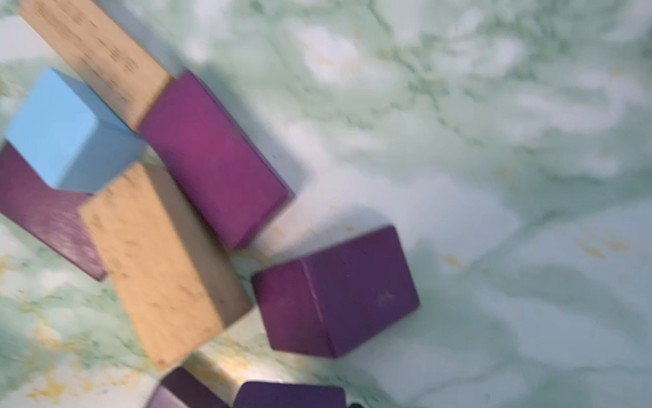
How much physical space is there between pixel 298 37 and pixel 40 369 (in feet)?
0.579

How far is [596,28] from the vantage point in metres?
0.131

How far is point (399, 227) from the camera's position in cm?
13.1

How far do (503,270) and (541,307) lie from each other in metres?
0.016

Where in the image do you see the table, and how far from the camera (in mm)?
(513,192), 129 mm

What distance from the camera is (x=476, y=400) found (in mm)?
124

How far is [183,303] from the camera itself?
0.105 meters

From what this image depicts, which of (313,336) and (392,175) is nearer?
(313,336)

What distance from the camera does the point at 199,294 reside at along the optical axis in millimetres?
105

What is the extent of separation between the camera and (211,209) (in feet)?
0.399

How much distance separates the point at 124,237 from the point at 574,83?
6.19 inches

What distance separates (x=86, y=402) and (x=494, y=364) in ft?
0.542

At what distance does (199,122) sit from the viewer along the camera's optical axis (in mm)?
125

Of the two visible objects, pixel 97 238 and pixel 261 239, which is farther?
pixel 261 239

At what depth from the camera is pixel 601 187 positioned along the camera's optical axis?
0.417 ft

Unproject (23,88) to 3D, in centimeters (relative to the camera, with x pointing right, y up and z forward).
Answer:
(-14.3, 5.1, 14.8)

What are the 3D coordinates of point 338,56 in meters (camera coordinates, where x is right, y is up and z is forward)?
(0.004, 0.052, 0.137)
